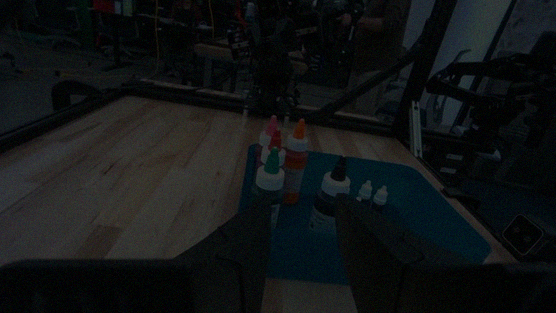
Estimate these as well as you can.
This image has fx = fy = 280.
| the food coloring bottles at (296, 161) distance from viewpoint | 376 mm |
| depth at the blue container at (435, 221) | 352 mm |
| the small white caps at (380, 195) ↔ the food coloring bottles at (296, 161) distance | 129 mm |
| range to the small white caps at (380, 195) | 394 mm |
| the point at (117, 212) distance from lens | 335 mm |
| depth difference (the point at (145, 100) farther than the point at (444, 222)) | 387 mm |
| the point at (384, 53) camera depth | 1612 mm |
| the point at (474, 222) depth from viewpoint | 458 mm |
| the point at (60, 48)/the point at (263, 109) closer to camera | The point at (263, 109) |
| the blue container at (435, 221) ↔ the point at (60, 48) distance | 4692 mm |
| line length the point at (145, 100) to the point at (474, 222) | 762 mm |
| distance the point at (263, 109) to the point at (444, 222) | 525 mm |
